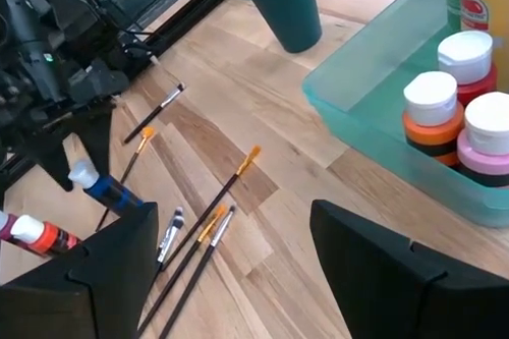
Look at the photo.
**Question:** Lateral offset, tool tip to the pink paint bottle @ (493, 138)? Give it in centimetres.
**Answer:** right: 13.5

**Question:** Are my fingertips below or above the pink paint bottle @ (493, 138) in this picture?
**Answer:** Below.

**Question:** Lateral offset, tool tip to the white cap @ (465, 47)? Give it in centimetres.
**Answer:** right: 14.7

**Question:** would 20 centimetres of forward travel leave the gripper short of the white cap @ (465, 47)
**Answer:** No.

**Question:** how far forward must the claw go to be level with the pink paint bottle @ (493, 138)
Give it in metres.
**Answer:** 0.064

